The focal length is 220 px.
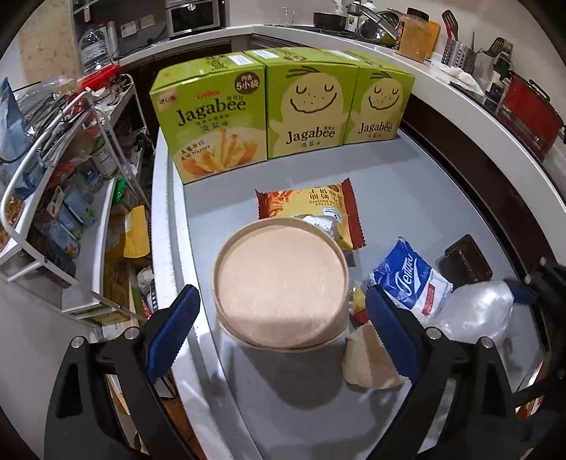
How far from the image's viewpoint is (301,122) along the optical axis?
0.22 meters

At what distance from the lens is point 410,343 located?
63 millimetres

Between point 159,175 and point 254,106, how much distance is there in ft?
0.41

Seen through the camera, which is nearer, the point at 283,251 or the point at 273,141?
the point at 283,251

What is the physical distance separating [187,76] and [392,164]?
0.26 m

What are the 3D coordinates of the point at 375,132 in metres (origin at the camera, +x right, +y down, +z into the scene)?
(0.130, -0.137, 0.268)

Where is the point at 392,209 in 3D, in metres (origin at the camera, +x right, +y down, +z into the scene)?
(0.117, -0.022, 0.213)

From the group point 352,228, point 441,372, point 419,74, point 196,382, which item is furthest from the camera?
point 419,74

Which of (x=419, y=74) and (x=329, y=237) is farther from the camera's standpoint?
(x=419, y=74)

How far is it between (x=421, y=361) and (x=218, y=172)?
241 millimetres

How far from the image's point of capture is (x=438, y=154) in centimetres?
26.1

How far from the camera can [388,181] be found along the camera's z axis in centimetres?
23.7

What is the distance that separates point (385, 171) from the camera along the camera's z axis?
0.25m

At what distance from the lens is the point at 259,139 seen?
219 millimetres

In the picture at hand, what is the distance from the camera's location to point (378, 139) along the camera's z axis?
28.1 cm

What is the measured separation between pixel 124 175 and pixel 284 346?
0.82m

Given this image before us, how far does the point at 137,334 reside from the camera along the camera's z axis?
2.50 inches

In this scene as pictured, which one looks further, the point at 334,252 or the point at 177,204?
the point at 177,204

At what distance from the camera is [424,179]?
245mm

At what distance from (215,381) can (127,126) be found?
112.0 centimetres

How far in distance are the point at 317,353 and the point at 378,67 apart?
29.4 cm

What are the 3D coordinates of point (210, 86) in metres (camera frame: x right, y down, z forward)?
(-0.061, -0.122, 0.149)

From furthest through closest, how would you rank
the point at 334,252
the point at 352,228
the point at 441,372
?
the point at 352,228, the point at 334,252, the point at 441,372
